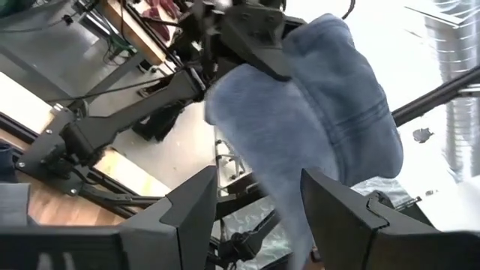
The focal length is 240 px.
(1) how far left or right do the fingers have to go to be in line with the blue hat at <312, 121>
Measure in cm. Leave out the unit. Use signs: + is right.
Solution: +4.1
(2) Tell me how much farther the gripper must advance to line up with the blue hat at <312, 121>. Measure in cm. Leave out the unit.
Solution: 7.4
